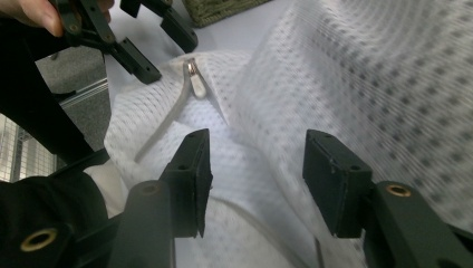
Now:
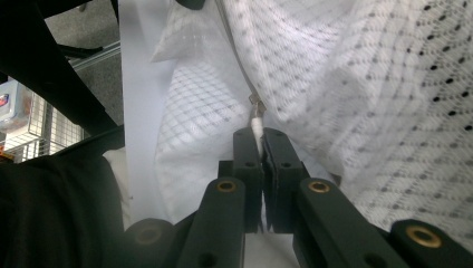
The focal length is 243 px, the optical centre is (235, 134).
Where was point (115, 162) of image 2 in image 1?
[96, 174]
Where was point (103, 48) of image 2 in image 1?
[76, 92]
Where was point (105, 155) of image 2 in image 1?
[86, 171]
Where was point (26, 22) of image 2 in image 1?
[14, 56]
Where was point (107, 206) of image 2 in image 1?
[91, 210]
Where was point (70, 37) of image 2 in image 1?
hidden
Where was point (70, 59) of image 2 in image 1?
hidden
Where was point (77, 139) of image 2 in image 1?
hidden
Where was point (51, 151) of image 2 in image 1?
hidden
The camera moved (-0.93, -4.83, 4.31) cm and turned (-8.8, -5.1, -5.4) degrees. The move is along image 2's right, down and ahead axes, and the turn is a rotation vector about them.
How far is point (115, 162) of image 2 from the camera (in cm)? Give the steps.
Match in image 1: (96, 174)
Lens distortion: small
Corrected for the turn = (96, 174) rotated by (8.8, 5.1, 5.4) degrees = (123, 124)
Shift in y = 124 - 162 = -38 px
Pixels from centre = 124 - 134 = -10 px
Depth = (focal length * move down - pixels from centre * move ahead) / shift = (243 * (-4.83) - (-10) * 4.31) / (-38) = (-1173.69 - (-43.1)) / (-38) = -1130.59 / (-38) = 29.8 cm
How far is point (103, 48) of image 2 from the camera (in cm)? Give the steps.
Match in image 1: (76, 92)
Lens distortion: small
Corrected for the turn = (76, 92) rotated by (8.8, 5.1, 5.4) degrees = (106, 42)
Shift in y = 42 - 48 = -6 px, too small to triangulate
Depth ~ 131.0 cm
